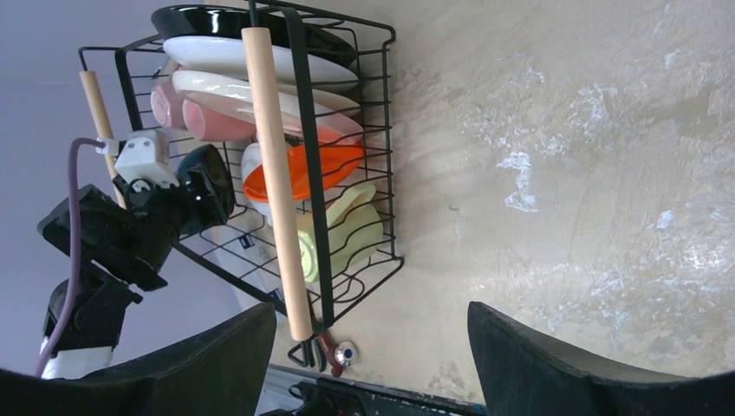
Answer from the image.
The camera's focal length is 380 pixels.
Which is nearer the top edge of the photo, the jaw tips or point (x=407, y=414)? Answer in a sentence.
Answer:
The jaw tips are closer to the top edge than point (x=407, y=414).
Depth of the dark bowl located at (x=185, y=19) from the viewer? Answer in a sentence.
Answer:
The dark bowl sits 31.3 cm from the camera.
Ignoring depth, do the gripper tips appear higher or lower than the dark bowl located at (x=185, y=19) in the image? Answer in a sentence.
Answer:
The gripper tips are lower in the image.
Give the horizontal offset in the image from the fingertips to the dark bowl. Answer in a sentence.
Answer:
The left-right offset of the dark bowl with respect to the end effector is 15.4 cm left.
